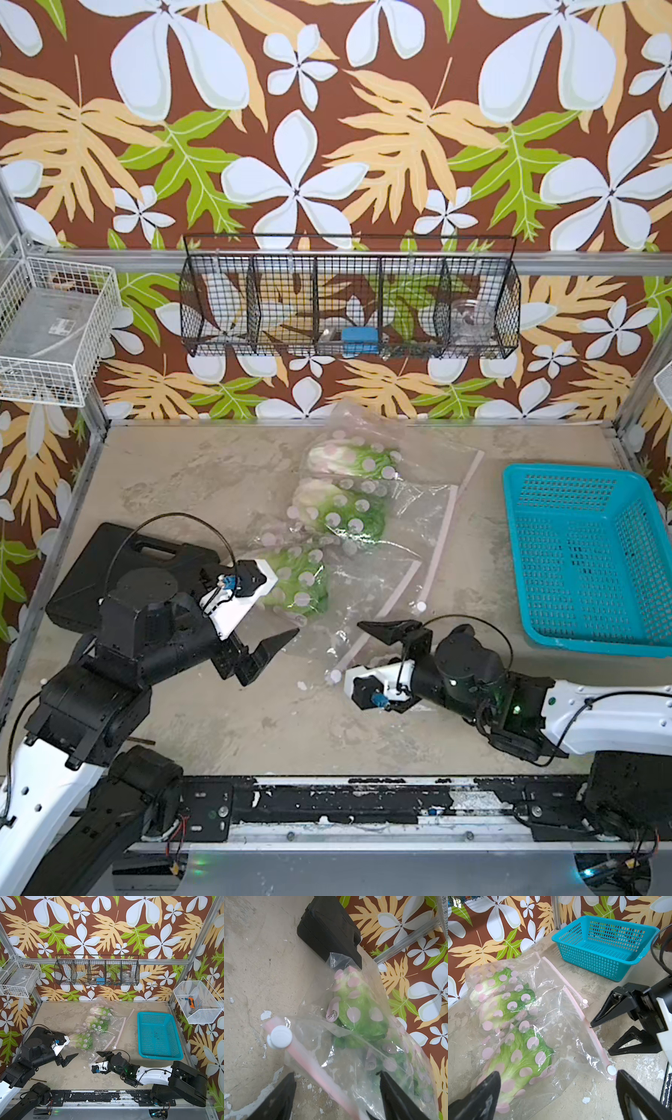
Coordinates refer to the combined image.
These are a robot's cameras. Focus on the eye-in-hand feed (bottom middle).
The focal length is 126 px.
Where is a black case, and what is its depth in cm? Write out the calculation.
Position in the image: (329, 931)
Edges: (307, 906), (360, 958)
Apparent size = sqrt((360 - 307)**2 + (958 - 906)**2) = 74 px
Actual size ~ 18.2 cm
Depth = focal length * actual size / apparent size = 126 * 18.2 / 74 = 31.0 cm
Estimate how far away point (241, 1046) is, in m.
0.149
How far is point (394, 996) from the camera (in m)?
0.692
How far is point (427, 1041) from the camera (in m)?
0.547
